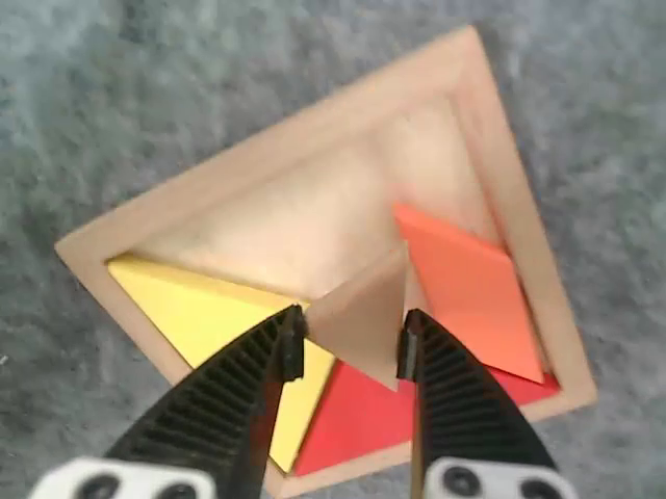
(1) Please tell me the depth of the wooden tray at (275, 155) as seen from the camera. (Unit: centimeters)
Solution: Estimated at 11.7 centimeters.
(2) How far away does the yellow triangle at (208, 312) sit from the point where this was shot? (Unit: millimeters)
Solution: The depth is 137 millimeters.
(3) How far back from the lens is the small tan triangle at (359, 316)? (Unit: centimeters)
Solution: 11.9 centimeters or so.
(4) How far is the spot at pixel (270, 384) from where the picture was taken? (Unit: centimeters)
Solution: About 9.8 centimeters.
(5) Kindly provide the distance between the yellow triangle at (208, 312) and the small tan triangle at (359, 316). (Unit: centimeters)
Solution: About 4.7 centimeters.
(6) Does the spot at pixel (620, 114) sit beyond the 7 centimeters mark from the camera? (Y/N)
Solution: Y.
